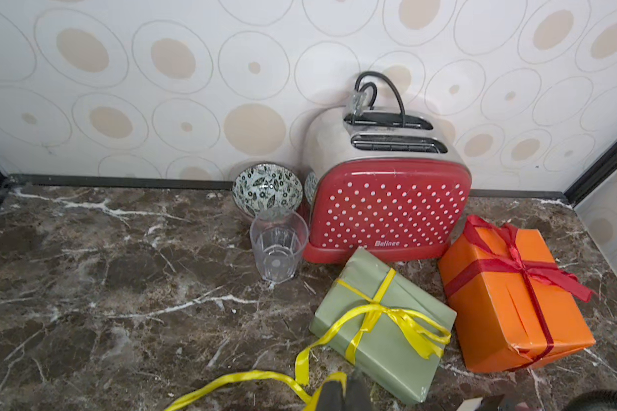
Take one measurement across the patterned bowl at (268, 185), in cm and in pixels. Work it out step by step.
Real size ≈ 11.7 cm
Edge pixels: (233, 194), (301, 183)
Size in the image = √((301 - 233)² + (194 - 183)²) = 69 px
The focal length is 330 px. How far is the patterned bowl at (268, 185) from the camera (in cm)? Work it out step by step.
Depth = focal length · real size / size in the image = 330 · 11.7 / 69 = 56.0 cm
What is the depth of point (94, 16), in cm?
41.9
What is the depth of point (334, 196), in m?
0.467
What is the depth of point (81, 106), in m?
0.506
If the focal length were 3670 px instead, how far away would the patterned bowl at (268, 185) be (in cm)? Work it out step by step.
Depth = focal length · real size / size in the image = 3670 · 11.7 / 69 = 622.3 cm
